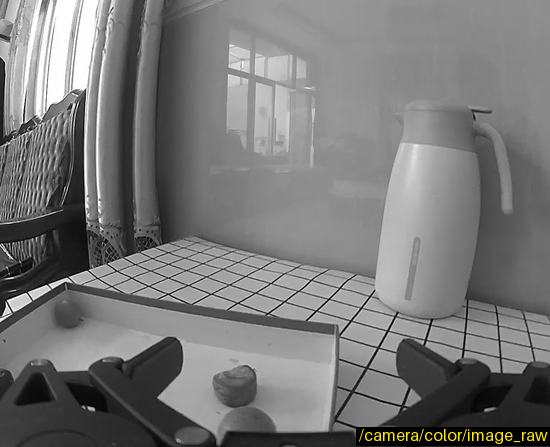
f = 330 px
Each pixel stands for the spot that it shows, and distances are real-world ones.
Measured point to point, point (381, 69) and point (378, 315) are 37.2 cm apart.
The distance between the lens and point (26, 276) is 68.6 cm.
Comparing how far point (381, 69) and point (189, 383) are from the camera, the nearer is point (189, 383).
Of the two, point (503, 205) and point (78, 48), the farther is point (78, 48).
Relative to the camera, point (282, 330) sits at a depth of 29.6 cm.
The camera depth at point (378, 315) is 39.5 cm.
